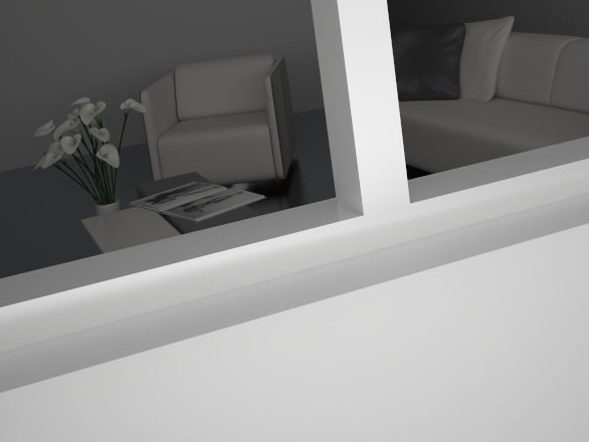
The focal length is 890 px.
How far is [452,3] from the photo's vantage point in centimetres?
882

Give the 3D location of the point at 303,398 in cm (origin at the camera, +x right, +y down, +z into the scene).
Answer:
(2, 33, 177)

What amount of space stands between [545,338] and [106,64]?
5.37 m

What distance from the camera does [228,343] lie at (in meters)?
1.69

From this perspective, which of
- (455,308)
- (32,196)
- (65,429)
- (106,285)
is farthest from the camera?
(32,196)

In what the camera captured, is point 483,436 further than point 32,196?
No

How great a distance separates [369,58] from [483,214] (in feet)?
1.09

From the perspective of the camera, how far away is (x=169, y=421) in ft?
5.52

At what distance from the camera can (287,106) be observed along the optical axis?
5.56m

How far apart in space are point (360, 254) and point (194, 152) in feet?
12.4

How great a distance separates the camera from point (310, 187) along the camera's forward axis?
508 cm

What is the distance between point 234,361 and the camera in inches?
66.9

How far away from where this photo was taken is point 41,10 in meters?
6.48

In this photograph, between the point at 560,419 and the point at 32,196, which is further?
the point at 32,196

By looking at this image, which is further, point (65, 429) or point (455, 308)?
point (455, 308)

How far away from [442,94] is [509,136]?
108 cm

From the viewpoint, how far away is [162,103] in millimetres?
5295

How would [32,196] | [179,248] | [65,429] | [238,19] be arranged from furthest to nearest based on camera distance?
[238,19] > [32,196] > [65,429] > [179,248]

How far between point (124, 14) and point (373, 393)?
5.42 metres

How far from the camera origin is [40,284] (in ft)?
4.19

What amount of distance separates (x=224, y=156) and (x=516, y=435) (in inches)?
131

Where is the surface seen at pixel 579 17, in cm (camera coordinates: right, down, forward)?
(233, -165, 696)

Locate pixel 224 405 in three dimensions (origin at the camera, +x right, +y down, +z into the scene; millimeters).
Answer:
(-126, 334, 1714)
